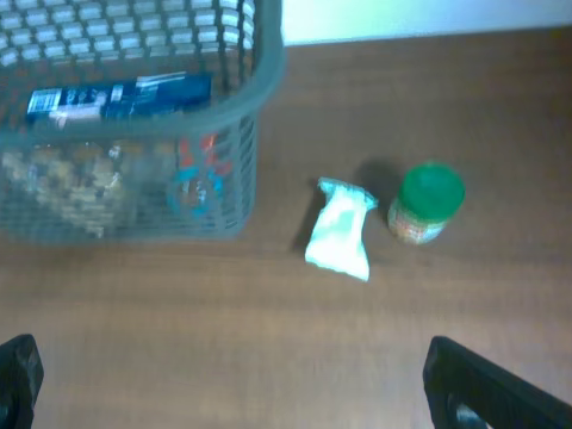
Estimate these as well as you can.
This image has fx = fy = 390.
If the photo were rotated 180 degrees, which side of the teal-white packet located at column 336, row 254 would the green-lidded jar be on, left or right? left
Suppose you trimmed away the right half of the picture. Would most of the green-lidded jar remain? no
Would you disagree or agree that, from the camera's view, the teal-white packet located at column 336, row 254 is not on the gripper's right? disagree
